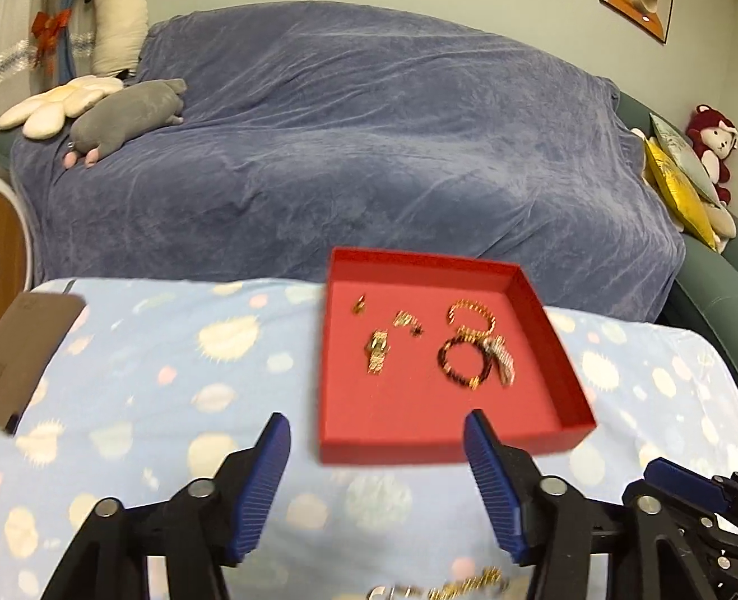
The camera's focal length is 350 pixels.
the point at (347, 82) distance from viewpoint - 96 cm
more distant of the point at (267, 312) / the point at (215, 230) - The point at (215, 230)
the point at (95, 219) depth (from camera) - 71 cm
